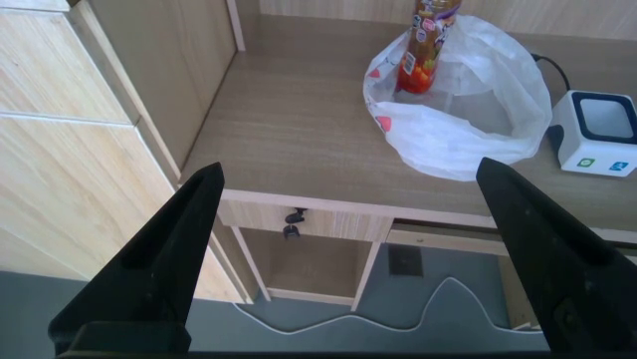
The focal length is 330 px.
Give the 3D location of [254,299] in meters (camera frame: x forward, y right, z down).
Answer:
(1.022, -0.207, 0.340)

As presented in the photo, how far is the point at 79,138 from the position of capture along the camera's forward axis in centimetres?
41.0

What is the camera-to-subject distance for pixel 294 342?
0.998 meters

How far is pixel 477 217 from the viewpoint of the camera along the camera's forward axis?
45.4 cm

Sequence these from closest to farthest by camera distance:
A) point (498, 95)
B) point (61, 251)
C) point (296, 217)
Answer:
1. point (296, 217)
2. point (498, 95)
3. point (61, 251)

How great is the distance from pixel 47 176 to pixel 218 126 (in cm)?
26.2

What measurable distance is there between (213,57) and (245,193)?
25.0cm

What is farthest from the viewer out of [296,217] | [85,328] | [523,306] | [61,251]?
[523,306]

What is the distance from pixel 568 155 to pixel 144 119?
58.5cm

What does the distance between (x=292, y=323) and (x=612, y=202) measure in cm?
84.7

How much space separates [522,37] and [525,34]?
0.012 metres

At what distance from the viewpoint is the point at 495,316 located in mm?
1060

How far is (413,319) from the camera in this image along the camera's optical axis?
1.048 metres

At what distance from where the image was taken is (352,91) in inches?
22.95

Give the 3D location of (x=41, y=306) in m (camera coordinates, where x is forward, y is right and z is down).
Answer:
(1.049, -0.893, 0.369)

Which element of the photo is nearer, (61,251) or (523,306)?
(61,251)

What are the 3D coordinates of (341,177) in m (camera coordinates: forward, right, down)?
(0.479, 0.030, -0.018)

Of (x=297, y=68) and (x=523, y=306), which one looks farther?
(x=523, y=306)

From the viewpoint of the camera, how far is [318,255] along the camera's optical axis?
3.278 ft

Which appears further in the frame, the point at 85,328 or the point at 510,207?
the point at 510,207

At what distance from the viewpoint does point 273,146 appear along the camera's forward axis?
0.509m

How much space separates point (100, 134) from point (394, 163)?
0.393 metres

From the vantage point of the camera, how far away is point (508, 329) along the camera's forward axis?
3.409 ft
